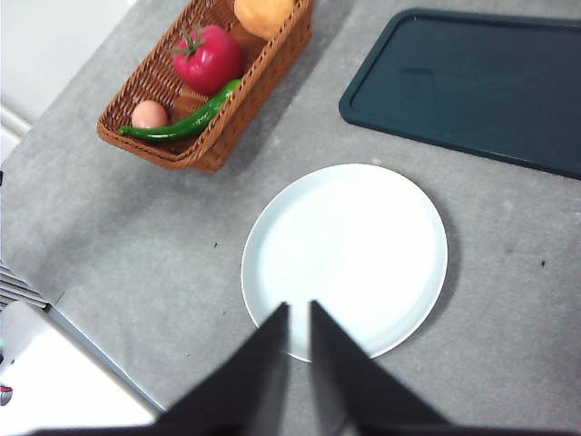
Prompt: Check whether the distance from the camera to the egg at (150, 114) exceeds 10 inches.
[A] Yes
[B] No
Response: A

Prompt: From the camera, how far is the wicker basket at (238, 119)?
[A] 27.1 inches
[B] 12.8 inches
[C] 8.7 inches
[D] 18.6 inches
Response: D

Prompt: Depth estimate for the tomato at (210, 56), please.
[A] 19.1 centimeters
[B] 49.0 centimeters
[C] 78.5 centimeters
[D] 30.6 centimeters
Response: B

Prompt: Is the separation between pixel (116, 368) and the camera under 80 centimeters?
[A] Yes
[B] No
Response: A

